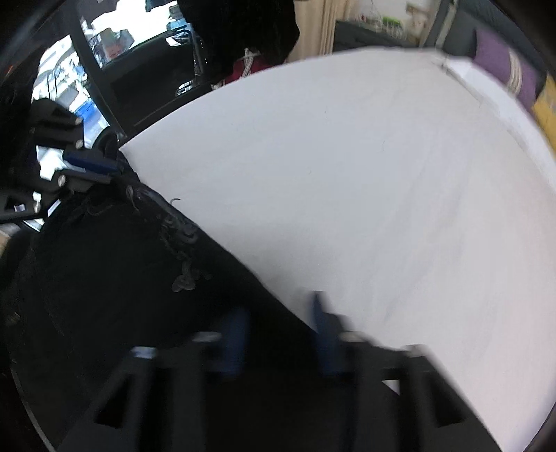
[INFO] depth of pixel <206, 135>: 21.7 cm
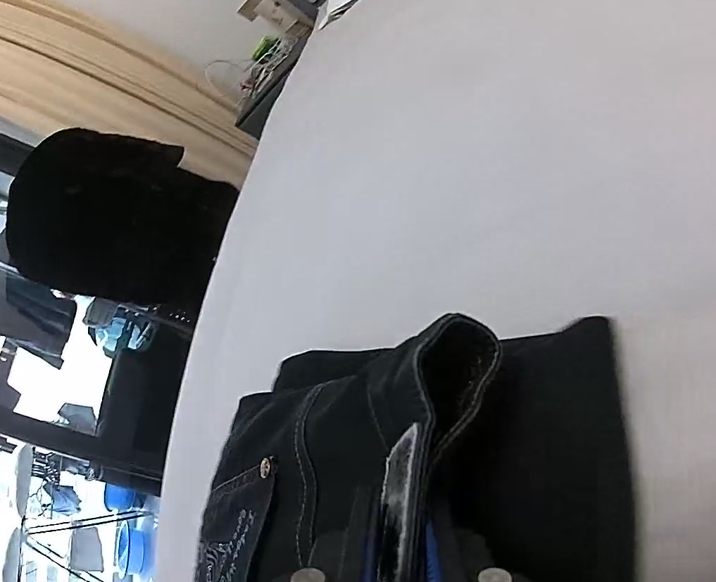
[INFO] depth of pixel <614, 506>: 10.9 cm
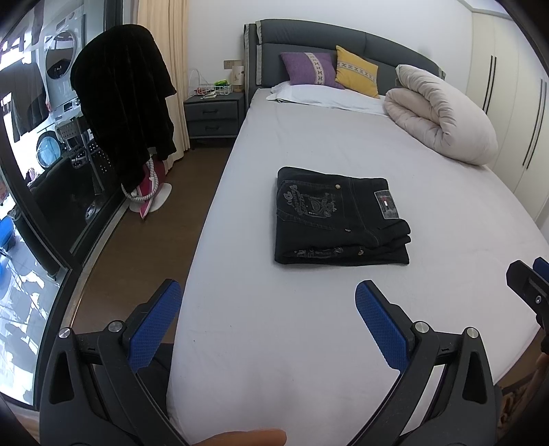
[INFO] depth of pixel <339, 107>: 115.3 cm
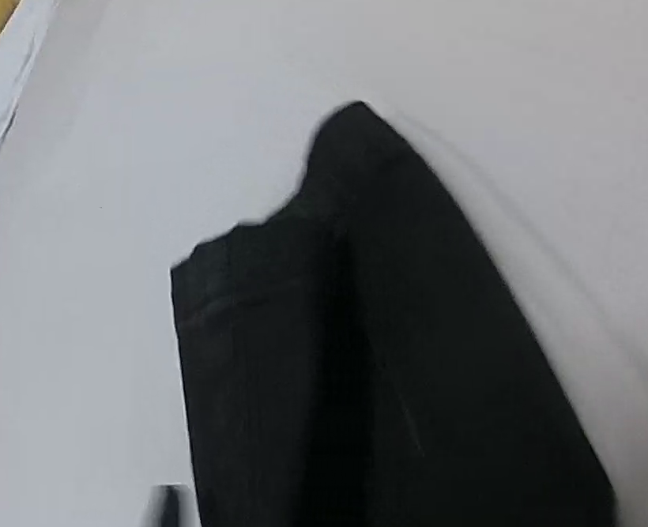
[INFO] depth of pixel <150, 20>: 40.2 cm
